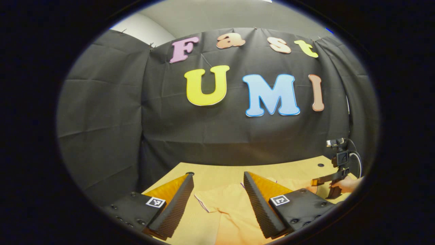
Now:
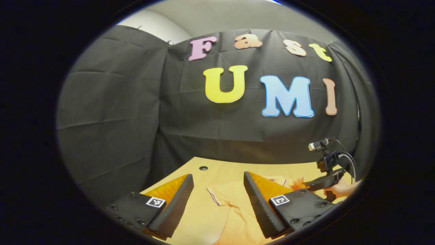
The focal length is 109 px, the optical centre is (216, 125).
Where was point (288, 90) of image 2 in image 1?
[272, 88]
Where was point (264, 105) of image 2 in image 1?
[248, 105]
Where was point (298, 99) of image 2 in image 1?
[283, 97]
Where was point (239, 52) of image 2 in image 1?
[221, 52]
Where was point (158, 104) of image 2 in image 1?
[140, 110]
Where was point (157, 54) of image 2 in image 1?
[138, 58]
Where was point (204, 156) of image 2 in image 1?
[189, 161]
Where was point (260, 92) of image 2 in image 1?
[243, 92]
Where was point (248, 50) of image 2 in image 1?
[230, 49]
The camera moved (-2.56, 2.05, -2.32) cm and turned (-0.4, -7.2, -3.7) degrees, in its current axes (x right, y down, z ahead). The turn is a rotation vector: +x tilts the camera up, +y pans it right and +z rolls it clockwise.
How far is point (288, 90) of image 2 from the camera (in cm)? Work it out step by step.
In image 1: (272, 88)
Lens distortion: too large to triangulate
Estimated depth: about 65.1 cm
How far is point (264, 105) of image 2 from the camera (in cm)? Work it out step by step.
In image 1: (248, 105)
Lens distortion: small
With the camera's turn undone = (248, 105) rotated by (0.4, 7.2, 3.7) degrees = (265, 106)
Parallax in x = 265 - 264 = 1 px, too small to triangulate
Estimated depth: about 71.9 cm
